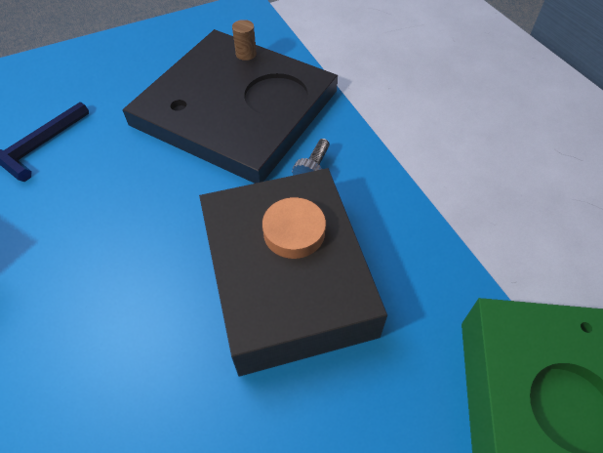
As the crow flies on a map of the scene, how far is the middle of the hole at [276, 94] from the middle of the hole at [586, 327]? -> Roughly 23.3 cm
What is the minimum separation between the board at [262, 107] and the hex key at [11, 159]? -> Roughly 3.0 cm
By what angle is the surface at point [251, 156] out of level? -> Roughly 0°
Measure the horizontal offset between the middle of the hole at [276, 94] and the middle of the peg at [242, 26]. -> Roughly 5.0 cm
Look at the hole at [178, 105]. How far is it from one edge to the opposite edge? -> Roughly 1.1 cm
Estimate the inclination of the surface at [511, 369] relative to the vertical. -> Roughly 90°
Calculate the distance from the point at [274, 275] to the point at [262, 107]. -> Roughly 14.2 cm
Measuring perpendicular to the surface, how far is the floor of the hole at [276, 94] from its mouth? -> Roughly 0.4 cm
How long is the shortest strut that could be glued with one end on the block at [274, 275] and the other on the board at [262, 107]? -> Roughly 2.1 cm
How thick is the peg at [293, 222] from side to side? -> Roughly 3.2 cm
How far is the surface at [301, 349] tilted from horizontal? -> Roughly 90°
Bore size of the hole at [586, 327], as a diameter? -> Roughly 0.5 cm
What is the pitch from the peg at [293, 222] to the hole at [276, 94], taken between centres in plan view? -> Roughly 12.5 cm
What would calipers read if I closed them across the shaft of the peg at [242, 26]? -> Roughly 1.5 cm
